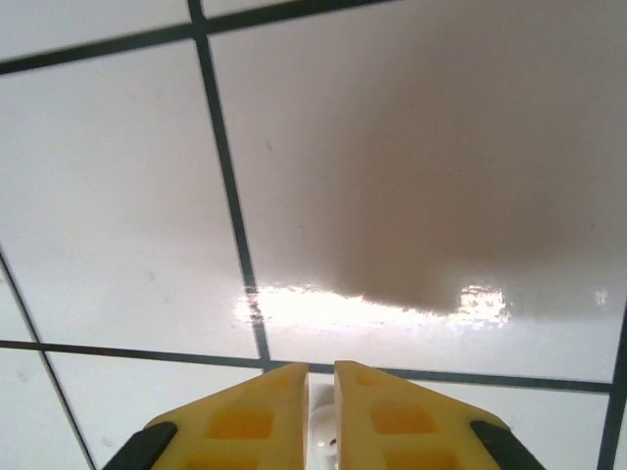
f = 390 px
From this vantage point, how far off is the spot at x=385, y=348? In cm, please. Round it. Tell me briefly. Answer: Its depth is about 11 centimetres.
Depth of the spot at x=191, y=185 from the viewer? In cm, please. Round it. Tell me briefly. Answer: That's 11 centimetres.
Which lies at the greater depth: the spot at x=325, y=201 or the spot at x=135, y=277? Tell me briefly. Answer: The spot at x=135, y=277, it's more distant.
Can you estimate how far the spot at x=614, y=323 is from the spot at x=238, y=257? In cm, please. Round it. Tell me briefly. Answer: ~10 centimetres
Does the camera see the spot at x=157, y=214 at a greater distance than the spot at x=614, y=323? Reply YES or NO. Answer: YES
distance camera the spot at x=238, y=257
In cm, please. Round it. Tell me briefly. Answer: About 12 centimetres from the camera.
What is the distance between the spot at x=325, y=201 and the spot at x=157, y=214, measured point to point? In cm, please. Round it. Tell me briefly. Answer: Around 5 centimetres, point to point.
